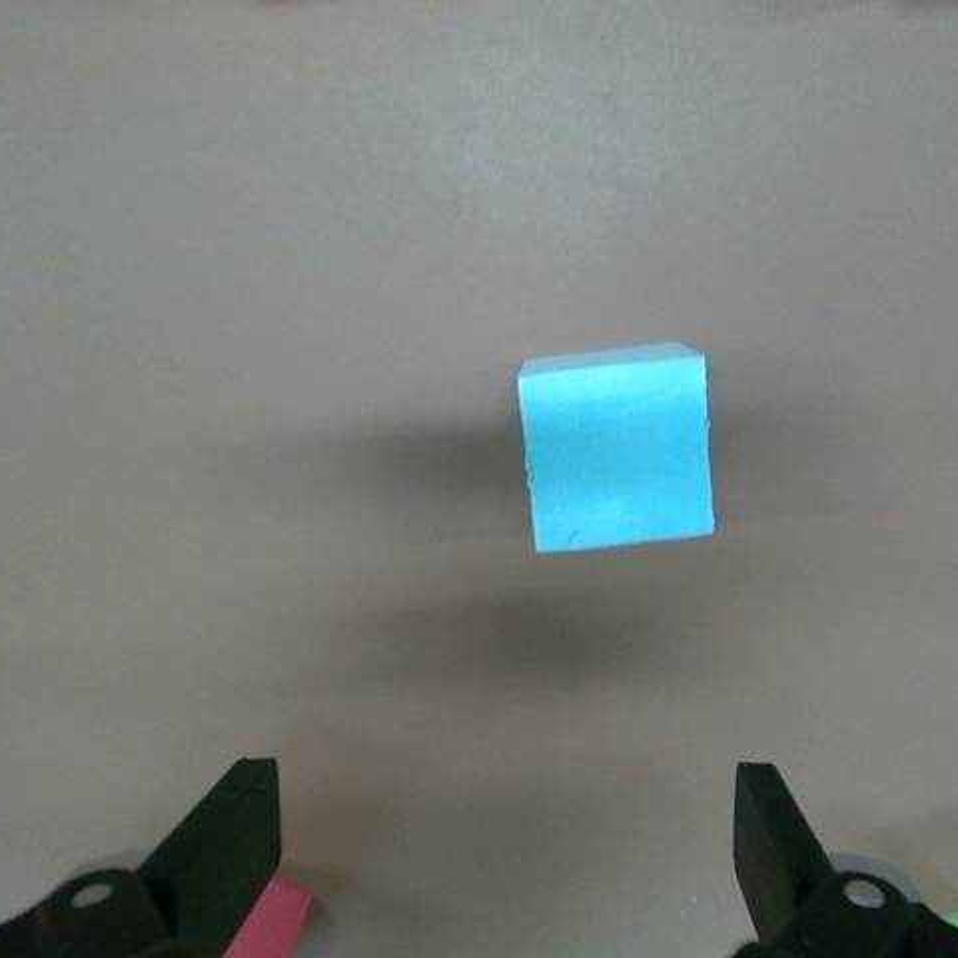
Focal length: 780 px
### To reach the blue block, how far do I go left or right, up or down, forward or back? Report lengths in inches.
right: 1.1, then up: 3.0, then forward: 3.6

